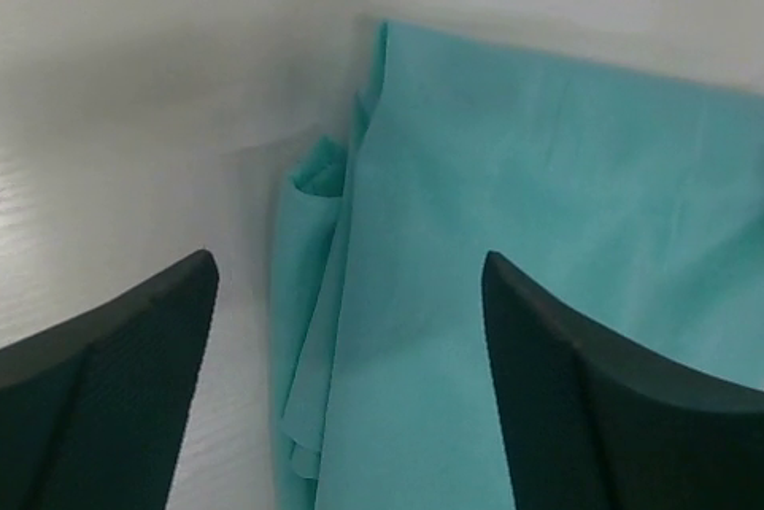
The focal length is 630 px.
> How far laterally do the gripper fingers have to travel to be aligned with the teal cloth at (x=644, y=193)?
11.5 cm to the right
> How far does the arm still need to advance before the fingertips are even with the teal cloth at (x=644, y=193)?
about 7.7 cm
